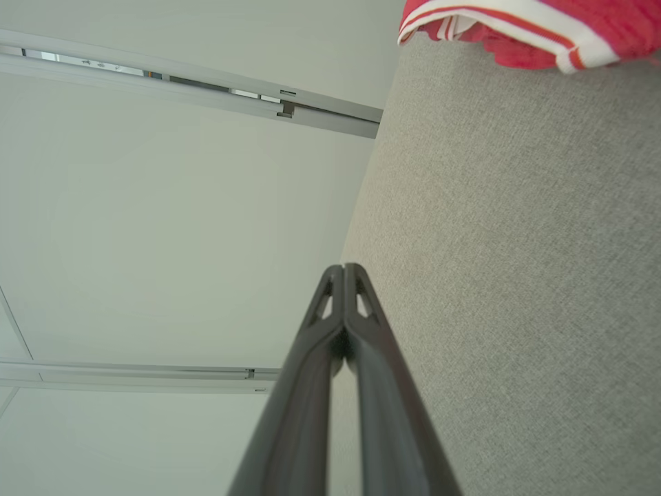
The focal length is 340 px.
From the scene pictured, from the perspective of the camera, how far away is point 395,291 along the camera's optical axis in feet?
1.09

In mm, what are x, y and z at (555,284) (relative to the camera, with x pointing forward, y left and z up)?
(175, -117, -19)

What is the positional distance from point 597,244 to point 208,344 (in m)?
1.26

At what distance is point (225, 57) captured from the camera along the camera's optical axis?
2.335 feet

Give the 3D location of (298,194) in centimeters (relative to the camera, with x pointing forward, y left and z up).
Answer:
(92.5, 8.6, 14.3)

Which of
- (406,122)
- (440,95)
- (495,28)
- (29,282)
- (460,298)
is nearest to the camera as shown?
(495,28)

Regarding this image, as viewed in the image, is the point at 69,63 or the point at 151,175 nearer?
the point at 69,63

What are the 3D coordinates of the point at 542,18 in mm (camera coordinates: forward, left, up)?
(144, -93, 101)

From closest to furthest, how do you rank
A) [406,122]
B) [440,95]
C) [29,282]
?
[440,95] < [406,122] < [29,282]

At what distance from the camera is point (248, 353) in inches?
50.49

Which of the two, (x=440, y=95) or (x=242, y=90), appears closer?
(x=440, y=95)

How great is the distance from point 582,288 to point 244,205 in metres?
0.85

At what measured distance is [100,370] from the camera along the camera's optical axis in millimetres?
1175

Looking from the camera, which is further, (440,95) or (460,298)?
(440,95)

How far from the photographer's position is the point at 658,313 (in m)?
0.13

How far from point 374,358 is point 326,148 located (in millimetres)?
832

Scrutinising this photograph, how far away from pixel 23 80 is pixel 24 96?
0.03 m

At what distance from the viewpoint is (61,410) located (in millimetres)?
982

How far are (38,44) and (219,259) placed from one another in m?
0.63

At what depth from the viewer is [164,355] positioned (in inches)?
48.16

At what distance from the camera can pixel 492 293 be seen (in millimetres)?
215

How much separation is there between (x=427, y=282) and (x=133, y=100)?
774 mm

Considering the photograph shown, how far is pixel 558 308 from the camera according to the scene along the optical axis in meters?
0.17
